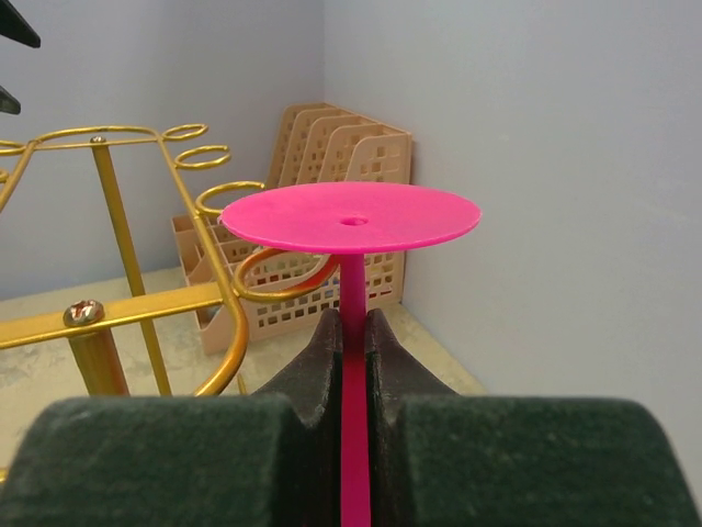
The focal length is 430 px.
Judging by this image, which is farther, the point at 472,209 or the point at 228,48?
the point at 228,48

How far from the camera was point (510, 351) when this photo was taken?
0.499 m

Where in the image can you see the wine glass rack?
[101,367]

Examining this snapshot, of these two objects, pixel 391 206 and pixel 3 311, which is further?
pixel 3 311

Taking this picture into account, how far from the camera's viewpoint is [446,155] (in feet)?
1.774

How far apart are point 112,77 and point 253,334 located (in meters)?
0.478

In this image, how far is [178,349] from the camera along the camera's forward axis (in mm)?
614

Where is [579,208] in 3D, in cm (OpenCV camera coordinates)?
(19.7, -5.4, 38.0)

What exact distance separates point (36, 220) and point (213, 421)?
0.883 metres

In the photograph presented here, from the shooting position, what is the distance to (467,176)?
512mm

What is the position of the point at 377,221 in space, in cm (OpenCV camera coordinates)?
(0.5, -1.3, 12.1)

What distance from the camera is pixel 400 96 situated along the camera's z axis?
606mm

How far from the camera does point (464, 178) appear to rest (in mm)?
517

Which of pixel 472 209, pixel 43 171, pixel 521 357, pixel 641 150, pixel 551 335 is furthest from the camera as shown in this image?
pixel 43 171

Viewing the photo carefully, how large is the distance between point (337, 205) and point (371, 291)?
55.5cm

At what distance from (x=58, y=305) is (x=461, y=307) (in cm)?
66.0

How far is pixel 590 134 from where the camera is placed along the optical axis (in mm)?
357

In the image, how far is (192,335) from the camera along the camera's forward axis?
64.2 centimetres
